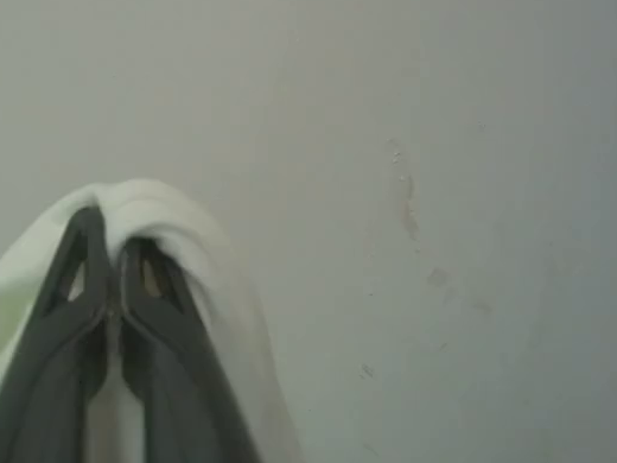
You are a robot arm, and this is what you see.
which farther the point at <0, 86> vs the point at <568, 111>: the point at <568, 111>
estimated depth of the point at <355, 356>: 534 mm
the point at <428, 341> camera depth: 546 mm
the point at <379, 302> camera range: 528 mm
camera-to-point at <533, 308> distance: 563 mm
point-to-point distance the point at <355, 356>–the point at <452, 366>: 83 mm
